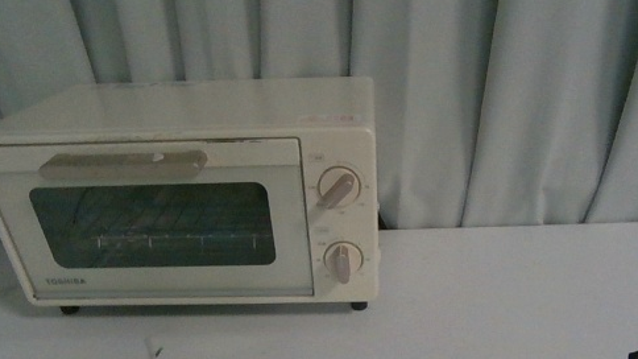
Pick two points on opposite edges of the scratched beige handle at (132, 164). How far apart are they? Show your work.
Physical size ≈ 13.1 cm
Edges: (44, 164), (204, 164)
Size in the image = 204 - 44 = 160 px
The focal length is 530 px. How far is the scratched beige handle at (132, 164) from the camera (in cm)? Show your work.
Distance = focal length × physical size / size in the image = 530 × 13.1 / 160 = 43.4 cm
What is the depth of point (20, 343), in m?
0.514
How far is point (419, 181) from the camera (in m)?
0.595
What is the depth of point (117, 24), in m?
0.519
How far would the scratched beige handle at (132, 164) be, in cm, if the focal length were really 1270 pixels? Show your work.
Distance = focal length × physical size / size in the image = 1270 × 13.1 / 160 = 104.0 cm
